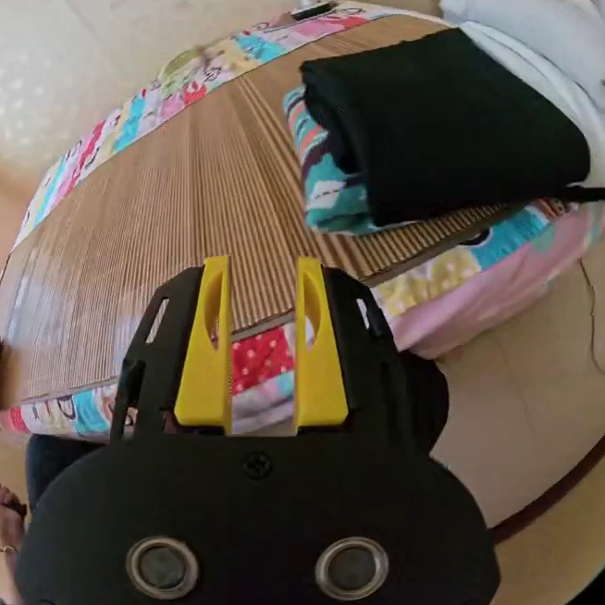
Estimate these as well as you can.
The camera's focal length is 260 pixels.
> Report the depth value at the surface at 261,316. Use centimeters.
About 27.5 cm
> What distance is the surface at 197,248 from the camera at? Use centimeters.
About 33.5 cm
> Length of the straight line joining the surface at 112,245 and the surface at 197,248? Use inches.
About 9.1 in
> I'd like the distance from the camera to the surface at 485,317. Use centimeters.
About 24.2 cm
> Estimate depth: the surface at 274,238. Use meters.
About 0.307 m
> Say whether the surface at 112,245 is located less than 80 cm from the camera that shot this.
Yes
